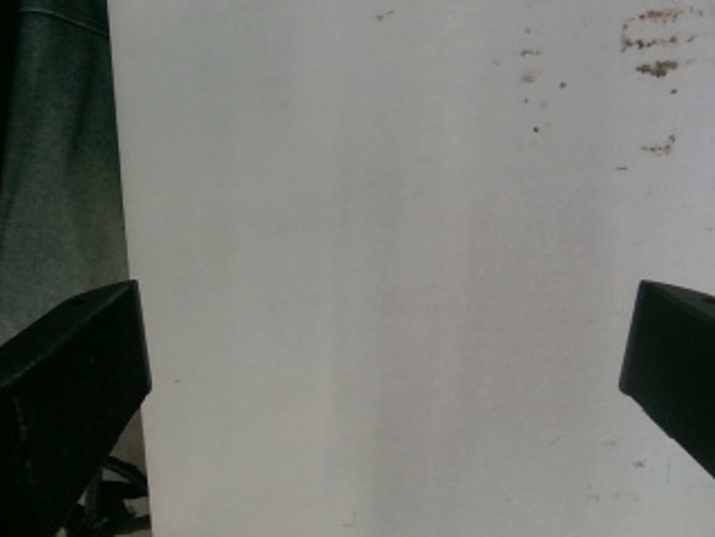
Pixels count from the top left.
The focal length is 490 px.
From the viewpoint of this photo, the point at (x=532, y=195) is 21.7 centimeters away.
The white sheet near (x=403, y=269) sits 22.2 centimeters from the camera.
Along the camera's viewing axis, the point at (x=389, y=500) is 23.4 centimeters out.
The point at (x=41, y=459) sits 6.3 centimeters from the camera.
Of the point at (x=36, y=95) and the point at (x=436, y=368), the camera is farther from the point at (x=36, y=95).
